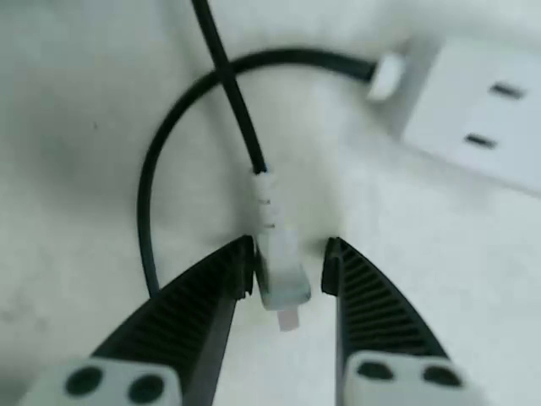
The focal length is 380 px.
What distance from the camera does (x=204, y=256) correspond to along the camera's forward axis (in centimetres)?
12.6

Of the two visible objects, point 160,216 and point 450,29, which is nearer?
point 450,29

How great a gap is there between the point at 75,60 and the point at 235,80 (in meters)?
0.041

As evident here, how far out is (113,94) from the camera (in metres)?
0.101

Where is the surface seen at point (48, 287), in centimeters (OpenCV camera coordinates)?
(-8.2, 3.0, 13.6)

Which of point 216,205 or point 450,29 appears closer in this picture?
point 450,29

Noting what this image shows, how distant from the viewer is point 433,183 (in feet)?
0.353

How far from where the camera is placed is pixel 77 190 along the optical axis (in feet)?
0.383

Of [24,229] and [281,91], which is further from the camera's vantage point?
[24,229]

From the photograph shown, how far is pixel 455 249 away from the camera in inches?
4.63

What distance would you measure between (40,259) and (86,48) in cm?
7.5

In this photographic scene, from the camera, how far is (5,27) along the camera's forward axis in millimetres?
94

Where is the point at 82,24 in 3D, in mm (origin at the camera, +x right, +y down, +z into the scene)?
(-48, -44, 93)

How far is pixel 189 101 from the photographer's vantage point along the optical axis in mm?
101

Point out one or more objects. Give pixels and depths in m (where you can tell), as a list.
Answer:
- white two-prong plug (279,274): 0.118 m
- white outlet socket (482,127)

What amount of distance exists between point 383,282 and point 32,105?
107 mm

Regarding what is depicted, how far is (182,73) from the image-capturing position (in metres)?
0.097
